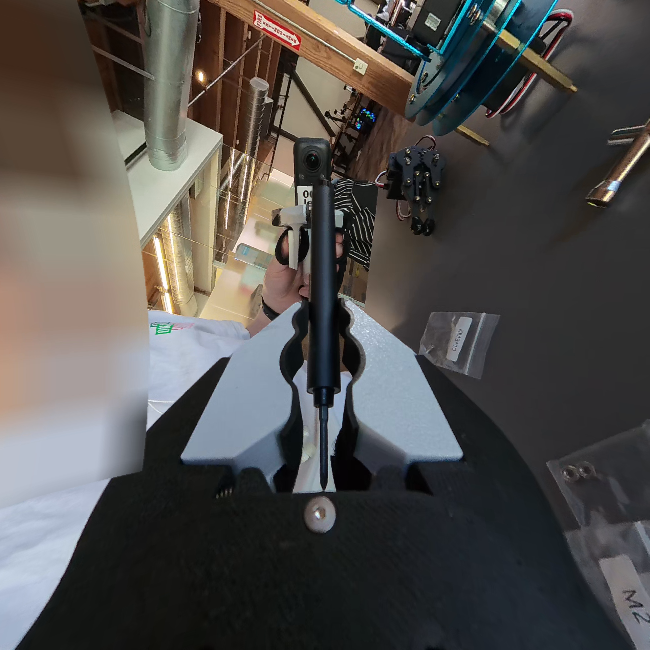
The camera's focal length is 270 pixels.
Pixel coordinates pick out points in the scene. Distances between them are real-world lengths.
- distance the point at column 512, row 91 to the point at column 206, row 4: 6.0 m
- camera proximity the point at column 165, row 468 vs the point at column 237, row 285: The point at column 165, row 468
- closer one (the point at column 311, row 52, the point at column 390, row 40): The point at column 390, row 40
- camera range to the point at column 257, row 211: 3.3 m
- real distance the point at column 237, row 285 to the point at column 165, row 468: 2.9 m
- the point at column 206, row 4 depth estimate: 3.9 m
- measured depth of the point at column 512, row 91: 0.2 m
